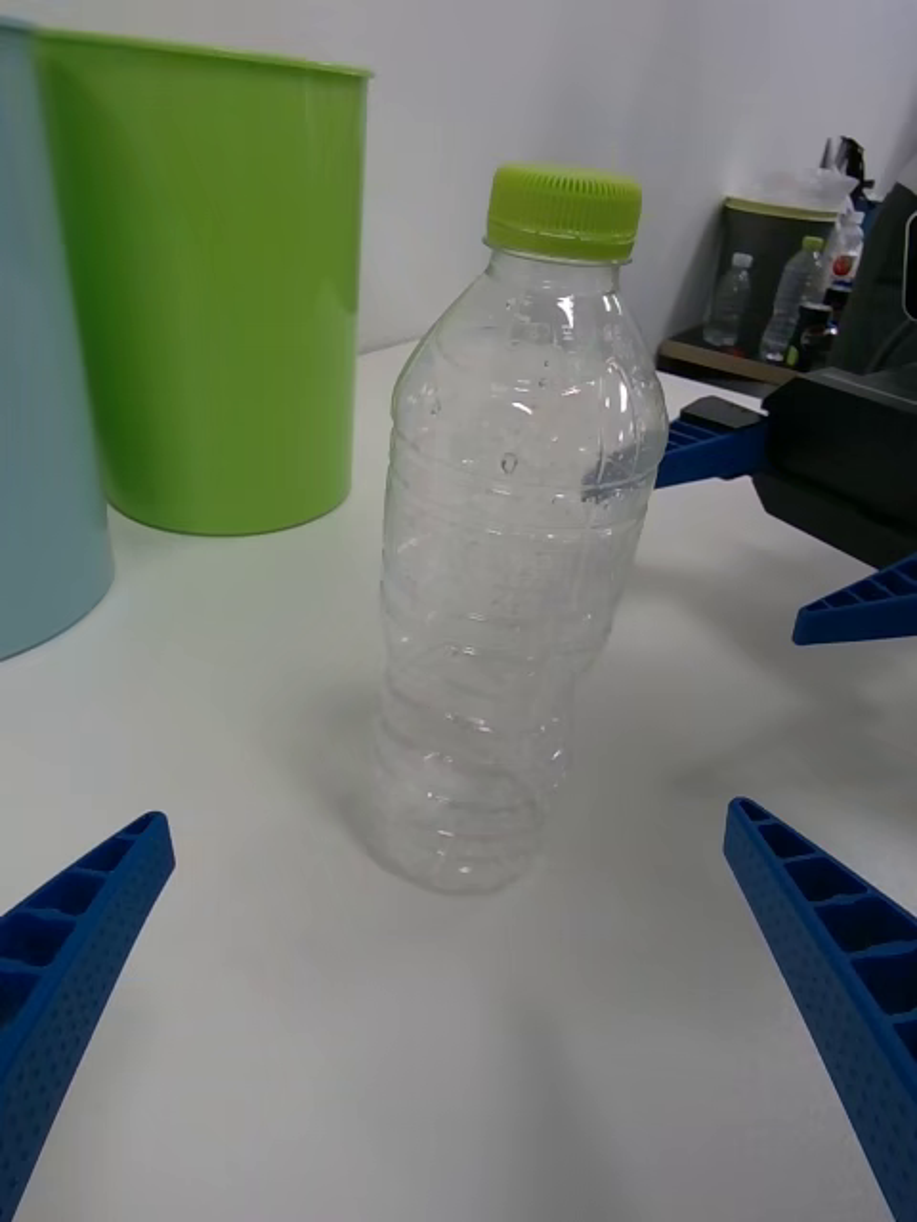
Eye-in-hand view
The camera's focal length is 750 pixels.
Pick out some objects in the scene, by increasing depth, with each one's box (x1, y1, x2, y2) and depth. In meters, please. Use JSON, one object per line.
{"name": "clear plastic bottle", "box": [367, 166, 667, 892], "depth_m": 0.154}
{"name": "green bin", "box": [38, 31, 369, 535], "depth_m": 0.320}
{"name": "clear plastic bottle", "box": [760, 237, 825, 363], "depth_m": 1.314}
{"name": "clear plastic bottle", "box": [703, 252, 753, 348], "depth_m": 1.398}

